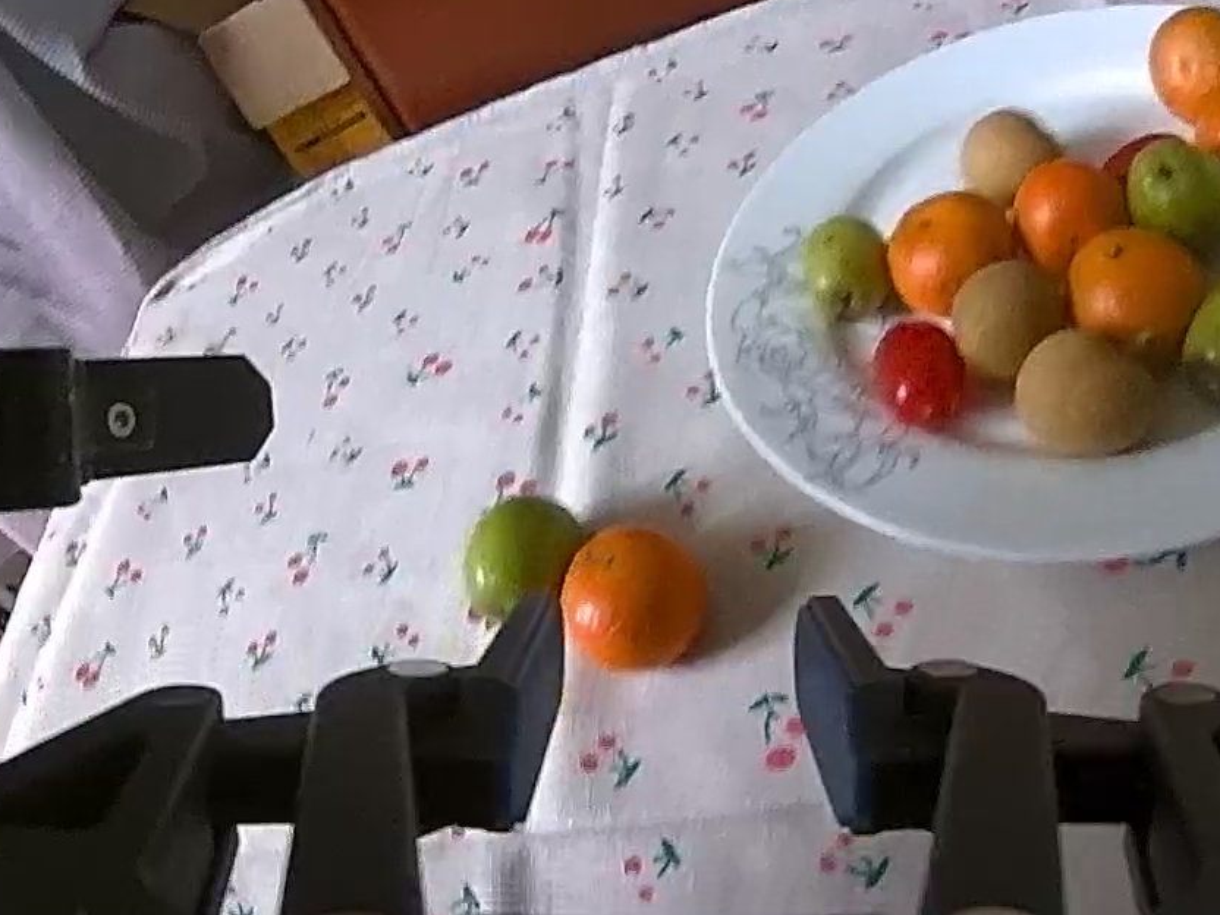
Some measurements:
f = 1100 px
1. In the wrist camera's frame, what's the left/right, up/down and forward/back translation from the orange at (629, 593) to the red tomato at (915, 367)?
Right 6 cm; up 5 cm; forward 1 cm
2. Could you check if the green fruit at (524, 540) is to the left or right of the white plate at (972, 487) in this image?
Left
3. Is the green fruit at (524, 540) down or up from the red tomato at (915, 367), going by the image?
Down
